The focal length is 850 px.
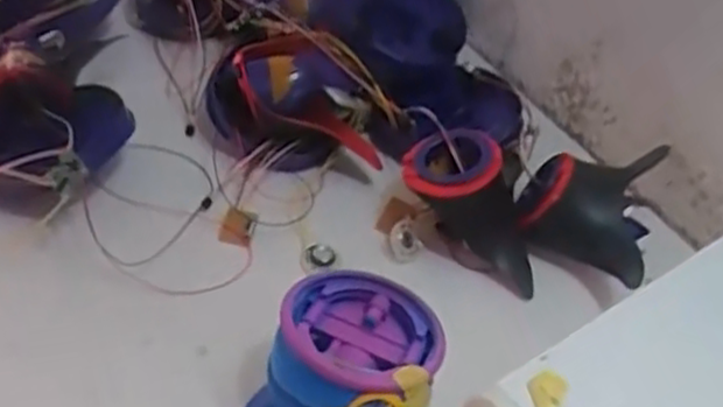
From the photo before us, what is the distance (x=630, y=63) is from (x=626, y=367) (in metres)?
0.37

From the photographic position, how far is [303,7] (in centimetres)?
66.7

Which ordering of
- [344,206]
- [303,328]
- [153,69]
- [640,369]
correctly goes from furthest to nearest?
[153,69] → [344,206] → [303,328] → [640,369]

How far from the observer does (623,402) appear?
0.997 feet

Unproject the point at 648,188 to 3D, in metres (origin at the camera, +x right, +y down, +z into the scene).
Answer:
(0.204, -0.010, 0.613)

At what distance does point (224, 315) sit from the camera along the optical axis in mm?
518

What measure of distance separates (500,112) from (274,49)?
0.18m

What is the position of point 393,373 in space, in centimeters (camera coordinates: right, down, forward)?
(1.5, 7.9, 39.2)

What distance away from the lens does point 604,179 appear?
0.57 metres

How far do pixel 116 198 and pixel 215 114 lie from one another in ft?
0.31

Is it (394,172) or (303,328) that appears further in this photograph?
(394,172)

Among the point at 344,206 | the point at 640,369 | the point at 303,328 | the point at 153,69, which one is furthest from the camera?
the point at 153,69

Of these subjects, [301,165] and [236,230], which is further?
[301,165]

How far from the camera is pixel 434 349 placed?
40.4 centimetres

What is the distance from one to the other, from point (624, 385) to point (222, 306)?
0.28 meters

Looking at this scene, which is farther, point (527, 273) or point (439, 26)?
point (439, 26)

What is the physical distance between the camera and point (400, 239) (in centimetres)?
54.9

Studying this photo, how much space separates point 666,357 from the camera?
1.063 ft

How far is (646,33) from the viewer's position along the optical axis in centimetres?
62.2

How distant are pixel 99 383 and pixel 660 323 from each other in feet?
1.29

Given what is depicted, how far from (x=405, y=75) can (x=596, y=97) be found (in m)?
0.15

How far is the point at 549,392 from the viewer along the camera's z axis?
0.972ft

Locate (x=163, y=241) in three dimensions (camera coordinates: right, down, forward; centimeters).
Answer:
(-12.5, 2.4, 53.2)
